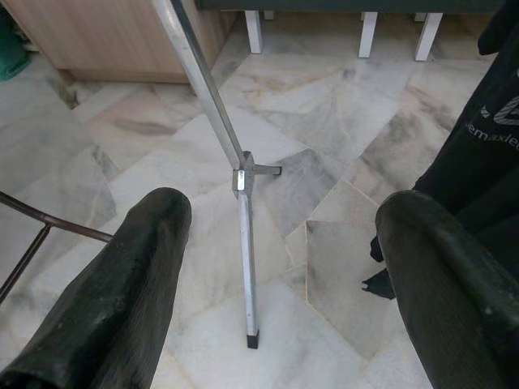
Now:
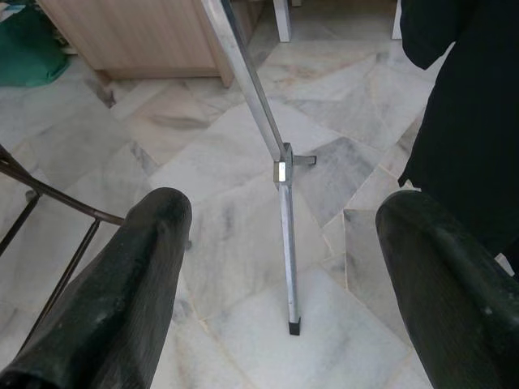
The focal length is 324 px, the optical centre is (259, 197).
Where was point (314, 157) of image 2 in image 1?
[279, 168]
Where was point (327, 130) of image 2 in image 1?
[293, 141]
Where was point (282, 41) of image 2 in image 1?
[253, 53]
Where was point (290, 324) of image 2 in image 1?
[248, 337]
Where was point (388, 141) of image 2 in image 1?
[351, 155]
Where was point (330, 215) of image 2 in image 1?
[293, 226]
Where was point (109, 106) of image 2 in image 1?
[71, 107]
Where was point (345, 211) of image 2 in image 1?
[308, 222]
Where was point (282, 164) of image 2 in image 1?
[241, 173]
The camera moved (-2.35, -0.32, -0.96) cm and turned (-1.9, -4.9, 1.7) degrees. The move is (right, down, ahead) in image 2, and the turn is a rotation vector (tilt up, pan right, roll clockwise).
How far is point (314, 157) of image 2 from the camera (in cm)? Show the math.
In image 1: (279, 168)
Lens distortion: small
With the camera's turn undone = (279, 168) rotated by (1.9, 4.9, -1.7) degrees = (306, 156)
Shift in x = 306 - 314 = -8 px, too small to triangulate
Estimated depth ≈ 89.7 cm
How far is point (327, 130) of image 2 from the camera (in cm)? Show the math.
In image 1: (293, 141)
Lens distortion: small
With the camera's turn undone = (293, 141) rotated by (1.9, 4.9, -1.7) degrees = (320, 128)
Shift in x = 320 - 327 = -7 px, too small to triangulate
Estimated depth ≈ 96.1 cm
